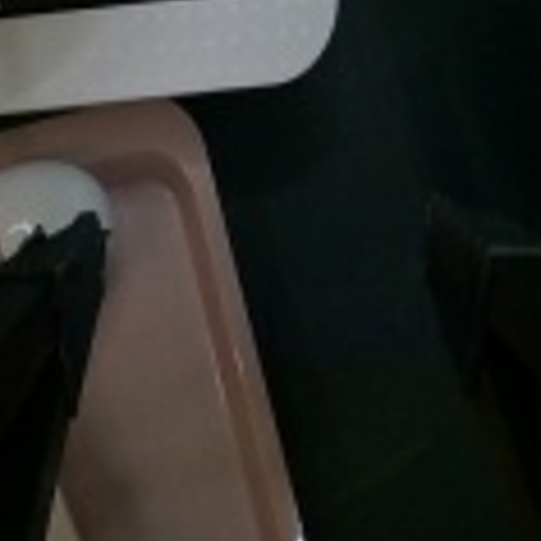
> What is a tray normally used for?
Holding or carrying items
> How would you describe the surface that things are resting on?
It is a very dark, nearly black surface.
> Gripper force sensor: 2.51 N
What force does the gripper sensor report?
2.51 N
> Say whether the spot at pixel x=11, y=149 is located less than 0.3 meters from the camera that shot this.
yes
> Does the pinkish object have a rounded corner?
Yes, its visible top corner is rounded.
